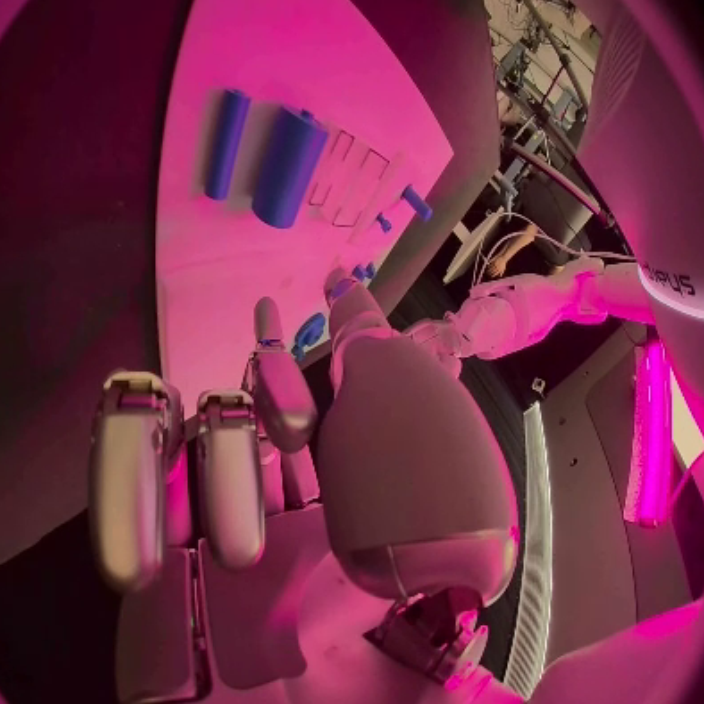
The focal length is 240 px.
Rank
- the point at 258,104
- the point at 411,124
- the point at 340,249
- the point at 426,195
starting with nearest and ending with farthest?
the point at 258,104, the point at 411,124, the point at 340,249, the point at 426,195

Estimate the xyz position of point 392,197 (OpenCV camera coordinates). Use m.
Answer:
(0.055, -0.160, 0.289)

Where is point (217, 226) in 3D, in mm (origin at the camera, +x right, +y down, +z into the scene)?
(-90, -71, 140)

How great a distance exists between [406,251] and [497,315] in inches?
9.14

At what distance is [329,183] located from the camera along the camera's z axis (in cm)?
18.0

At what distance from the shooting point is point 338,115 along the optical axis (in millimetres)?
148

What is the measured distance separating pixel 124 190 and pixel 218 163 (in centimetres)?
5.2

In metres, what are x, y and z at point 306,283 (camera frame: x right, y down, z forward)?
(-0.056, -0.069, 0.294)

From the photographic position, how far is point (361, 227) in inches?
11.44

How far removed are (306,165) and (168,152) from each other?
3.13 inches

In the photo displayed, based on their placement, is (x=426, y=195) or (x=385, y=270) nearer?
(x=426, y=195)

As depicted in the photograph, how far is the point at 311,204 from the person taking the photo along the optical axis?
0.184 m

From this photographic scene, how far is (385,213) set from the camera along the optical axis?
0.305m

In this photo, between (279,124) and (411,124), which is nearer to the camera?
(279,124)

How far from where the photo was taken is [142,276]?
11.6cm

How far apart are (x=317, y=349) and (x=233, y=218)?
1.345ft

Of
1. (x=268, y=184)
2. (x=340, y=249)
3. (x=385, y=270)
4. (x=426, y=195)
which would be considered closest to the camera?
(x=268, y=184)

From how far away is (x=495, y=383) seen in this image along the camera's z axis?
2.519m

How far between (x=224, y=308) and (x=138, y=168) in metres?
0.136

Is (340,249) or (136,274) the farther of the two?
(340,249)

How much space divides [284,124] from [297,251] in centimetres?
12.2

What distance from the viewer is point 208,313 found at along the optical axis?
0.630ft

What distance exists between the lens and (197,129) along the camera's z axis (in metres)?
0.088
